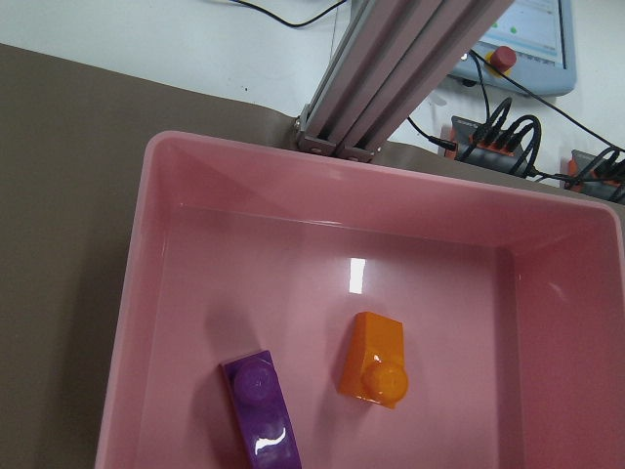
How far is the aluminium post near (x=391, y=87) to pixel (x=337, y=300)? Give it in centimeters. My estimate is 16.4 centimeters.
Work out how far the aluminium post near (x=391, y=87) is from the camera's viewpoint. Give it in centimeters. It's roughly 29.3 centimeters from the lens.
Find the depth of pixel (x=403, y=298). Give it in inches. 14.8 inches.
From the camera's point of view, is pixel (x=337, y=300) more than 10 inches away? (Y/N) Y.
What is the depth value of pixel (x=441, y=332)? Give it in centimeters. Estimated at 37.6 centimeters.
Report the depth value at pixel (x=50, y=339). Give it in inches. 11.9 inches from the camera.
